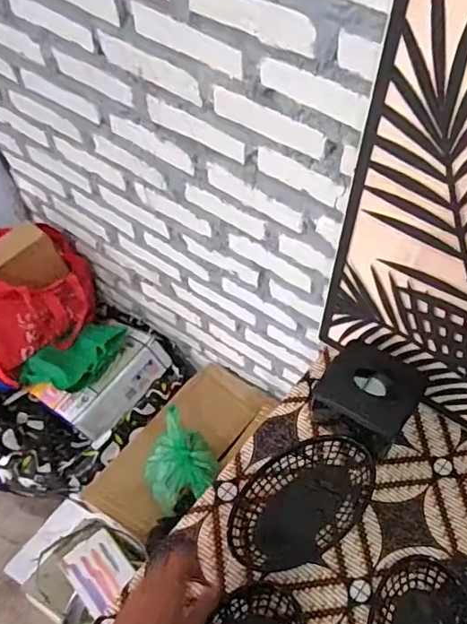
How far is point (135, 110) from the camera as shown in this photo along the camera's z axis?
1026mm

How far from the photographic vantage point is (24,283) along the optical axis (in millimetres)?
1441

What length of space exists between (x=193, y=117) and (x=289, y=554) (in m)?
0.684

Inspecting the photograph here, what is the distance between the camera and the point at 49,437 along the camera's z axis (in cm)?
147.0

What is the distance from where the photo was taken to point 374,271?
0.710 meters

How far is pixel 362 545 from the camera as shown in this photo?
63.4 cm

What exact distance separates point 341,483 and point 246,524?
0.138 metres

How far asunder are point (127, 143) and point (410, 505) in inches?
32.70

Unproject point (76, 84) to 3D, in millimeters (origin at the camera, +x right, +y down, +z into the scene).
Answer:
(-274, -399, 1125)

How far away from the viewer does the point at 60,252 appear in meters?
1.506

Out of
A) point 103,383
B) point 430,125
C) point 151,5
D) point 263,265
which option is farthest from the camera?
point 103,383

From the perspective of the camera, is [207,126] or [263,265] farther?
[263,265]

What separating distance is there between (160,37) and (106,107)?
0.259 meters

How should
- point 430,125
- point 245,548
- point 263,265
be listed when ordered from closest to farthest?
point 430,125
point 245,548
point 263,265

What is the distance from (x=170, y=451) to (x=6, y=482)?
52.1 cm

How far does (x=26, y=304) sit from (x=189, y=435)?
21.24 inches

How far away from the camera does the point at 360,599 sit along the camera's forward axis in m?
0.591

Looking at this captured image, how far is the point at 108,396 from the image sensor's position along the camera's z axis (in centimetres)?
146.8

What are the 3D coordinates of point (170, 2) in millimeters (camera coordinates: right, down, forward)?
(-73, -395, 808)

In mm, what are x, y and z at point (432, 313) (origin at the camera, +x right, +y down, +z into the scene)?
(260, 3, 681)

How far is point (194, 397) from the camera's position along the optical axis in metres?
1.445

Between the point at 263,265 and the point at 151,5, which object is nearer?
the point at 151,5

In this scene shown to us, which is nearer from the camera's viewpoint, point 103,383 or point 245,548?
point 245,548
